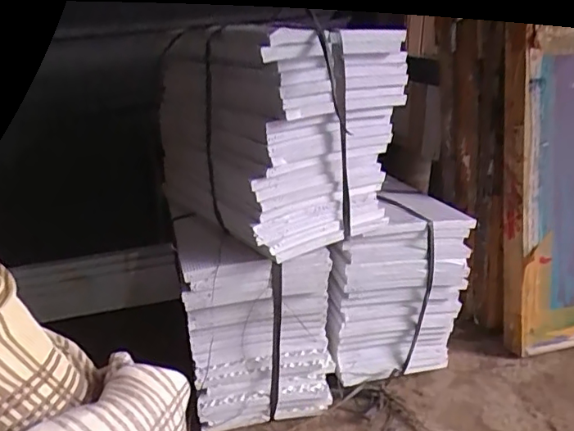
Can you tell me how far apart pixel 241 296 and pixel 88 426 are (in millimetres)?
388

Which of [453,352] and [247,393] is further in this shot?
[453,352]

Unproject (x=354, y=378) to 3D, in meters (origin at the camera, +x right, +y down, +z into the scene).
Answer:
(0.088, 0.211, 0.685)

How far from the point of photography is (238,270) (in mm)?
554

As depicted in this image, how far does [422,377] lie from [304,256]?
0.279m

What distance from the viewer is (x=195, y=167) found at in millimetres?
658

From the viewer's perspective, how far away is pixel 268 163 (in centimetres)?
51.7

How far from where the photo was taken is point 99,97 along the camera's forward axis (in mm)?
790

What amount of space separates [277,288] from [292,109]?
19.8 cm

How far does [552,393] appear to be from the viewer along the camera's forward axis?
68.6cm

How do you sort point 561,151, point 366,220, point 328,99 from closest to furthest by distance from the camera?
1. point 328,99
2. point 366,220
3. point 561,151

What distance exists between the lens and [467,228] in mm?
664

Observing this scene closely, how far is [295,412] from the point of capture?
64.9 centimetres

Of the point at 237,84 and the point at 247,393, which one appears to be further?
the point at 247,393

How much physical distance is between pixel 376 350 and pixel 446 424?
0.387 ft

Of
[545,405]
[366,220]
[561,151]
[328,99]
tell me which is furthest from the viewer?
[561,151]

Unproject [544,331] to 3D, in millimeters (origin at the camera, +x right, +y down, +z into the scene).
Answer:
(365, 164, 750)

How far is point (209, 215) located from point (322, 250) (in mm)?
156

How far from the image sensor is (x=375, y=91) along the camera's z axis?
57.2cm

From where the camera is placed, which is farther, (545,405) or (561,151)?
(561,151)

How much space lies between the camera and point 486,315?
2.680 ft

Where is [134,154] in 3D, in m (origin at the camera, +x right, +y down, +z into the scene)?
(-0.225, -0.090, 0.781)

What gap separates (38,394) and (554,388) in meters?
0.690
